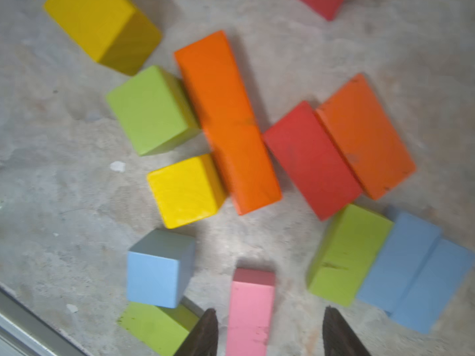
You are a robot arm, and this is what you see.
Prompt: Measuring x from the photo's centre, increasing to the right, is the cube at x=159, y=269's horizontal error positive or negative?
Response: negative

Prompt: To move the cube at x=159, y=269 off the picture by the shortest route, should it be slid right or left?
Response: left

